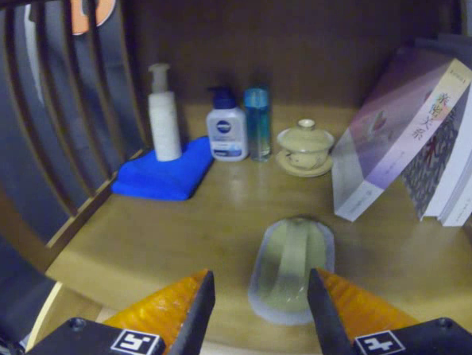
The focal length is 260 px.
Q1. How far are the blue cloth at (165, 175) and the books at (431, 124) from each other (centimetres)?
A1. About 34.7 cm

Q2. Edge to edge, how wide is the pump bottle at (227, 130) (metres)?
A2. About 0.062 m

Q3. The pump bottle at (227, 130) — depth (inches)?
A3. About 15.3 in

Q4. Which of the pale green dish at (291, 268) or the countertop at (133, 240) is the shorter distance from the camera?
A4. The pale green dish

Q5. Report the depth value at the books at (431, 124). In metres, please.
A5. About 0.205 m

